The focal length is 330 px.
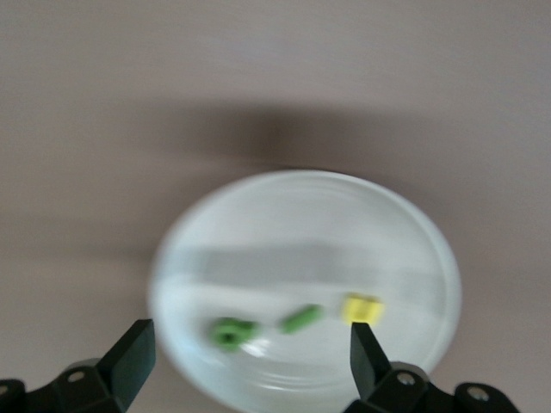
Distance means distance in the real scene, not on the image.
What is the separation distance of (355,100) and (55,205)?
0.701ft

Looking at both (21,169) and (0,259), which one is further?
(0,259)

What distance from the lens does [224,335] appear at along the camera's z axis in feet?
0.82

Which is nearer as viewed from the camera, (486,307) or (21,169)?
(21,169)

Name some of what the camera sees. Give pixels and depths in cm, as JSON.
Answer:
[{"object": "plate", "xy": [301, 202], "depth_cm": 21.7}]

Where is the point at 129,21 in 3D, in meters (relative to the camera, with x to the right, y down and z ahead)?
(-0.085, -0.108, 0.190)

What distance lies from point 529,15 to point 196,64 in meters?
0.19

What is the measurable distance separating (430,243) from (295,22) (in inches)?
6.10

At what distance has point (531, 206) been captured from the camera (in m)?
0.22

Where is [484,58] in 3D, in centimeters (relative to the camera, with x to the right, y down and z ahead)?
(11.9, -8.6, 18.9)

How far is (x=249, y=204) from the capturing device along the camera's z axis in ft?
0.71

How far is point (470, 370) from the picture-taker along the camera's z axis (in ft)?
0.86

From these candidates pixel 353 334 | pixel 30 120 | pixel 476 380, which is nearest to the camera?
pixel 353 334

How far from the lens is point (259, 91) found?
200mm

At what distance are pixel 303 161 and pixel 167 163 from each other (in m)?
0.09

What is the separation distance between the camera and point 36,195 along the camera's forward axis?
0.23 m

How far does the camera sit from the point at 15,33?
19.5 cm

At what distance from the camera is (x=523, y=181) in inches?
8.33
